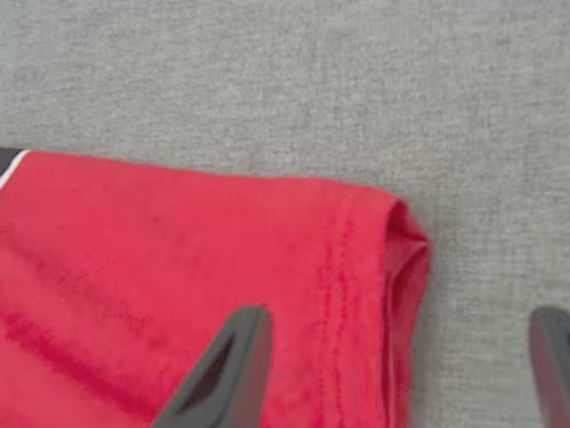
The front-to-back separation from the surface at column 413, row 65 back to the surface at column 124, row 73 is 52 millimeters.
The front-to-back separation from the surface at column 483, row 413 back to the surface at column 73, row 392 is 52 millimeters.
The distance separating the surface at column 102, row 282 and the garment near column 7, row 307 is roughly 39 millimeters.
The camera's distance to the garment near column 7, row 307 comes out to 231 millimeters.
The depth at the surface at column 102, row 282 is 214 millimeters.
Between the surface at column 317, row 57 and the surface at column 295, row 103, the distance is 16 millimeters.
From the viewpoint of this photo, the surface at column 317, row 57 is 209 millimeters away.
